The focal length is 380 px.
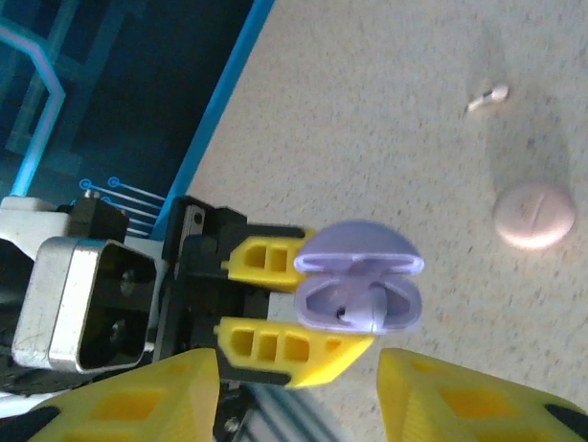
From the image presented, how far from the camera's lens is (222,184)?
0.560 meters

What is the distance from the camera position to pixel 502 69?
1.041 ft

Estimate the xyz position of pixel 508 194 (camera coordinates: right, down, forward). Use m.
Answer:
(0.154, -0.019, 0.268)

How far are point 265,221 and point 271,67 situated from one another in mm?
245

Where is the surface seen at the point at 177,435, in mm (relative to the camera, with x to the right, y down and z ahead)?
(-20, 37, 64)

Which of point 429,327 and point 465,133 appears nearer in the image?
point 429,327

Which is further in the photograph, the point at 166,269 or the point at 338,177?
the point at 338,177

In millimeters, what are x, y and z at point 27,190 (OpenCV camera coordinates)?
(-405, -47, 562)

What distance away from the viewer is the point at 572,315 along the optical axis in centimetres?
24.0

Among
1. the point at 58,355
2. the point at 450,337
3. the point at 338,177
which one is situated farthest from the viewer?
the point at 338,177

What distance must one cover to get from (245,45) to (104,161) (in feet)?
1.005

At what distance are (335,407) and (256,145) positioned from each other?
349mm

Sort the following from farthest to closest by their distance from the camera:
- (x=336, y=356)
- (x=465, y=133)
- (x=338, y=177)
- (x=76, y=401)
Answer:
(x=338, y=177), (x=465, y=133), (x=336, y=356), (x=76, y=401)

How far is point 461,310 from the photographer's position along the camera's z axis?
0.286 m

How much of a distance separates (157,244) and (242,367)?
0.076 meters

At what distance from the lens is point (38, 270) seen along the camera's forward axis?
116mm

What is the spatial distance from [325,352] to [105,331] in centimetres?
7.9

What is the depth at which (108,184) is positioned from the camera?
2.067 feet

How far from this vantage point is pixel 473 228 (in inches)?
11.70

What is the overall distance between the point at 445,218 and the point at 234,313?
0.205 m

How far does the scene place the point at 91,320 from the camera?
0.375 feet

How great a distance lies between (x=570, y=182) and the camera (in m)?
0.261

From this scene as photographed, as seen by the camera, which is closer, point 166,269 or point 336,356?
point 336,356
